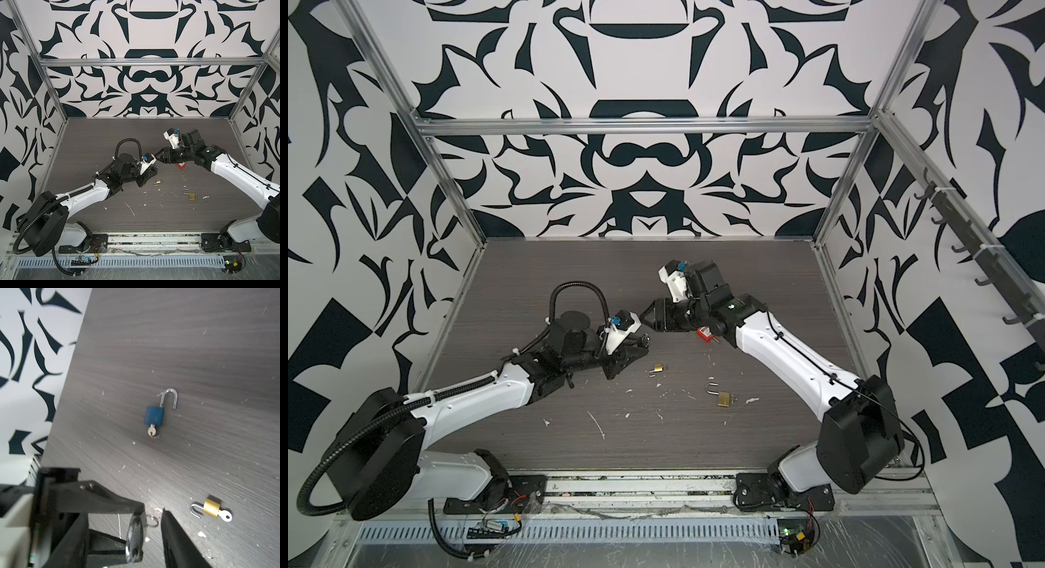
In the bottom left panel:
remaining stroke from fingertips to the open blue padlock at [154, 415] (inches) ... 9.1
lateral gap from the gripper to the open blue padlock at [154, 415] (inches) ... 2.3 right
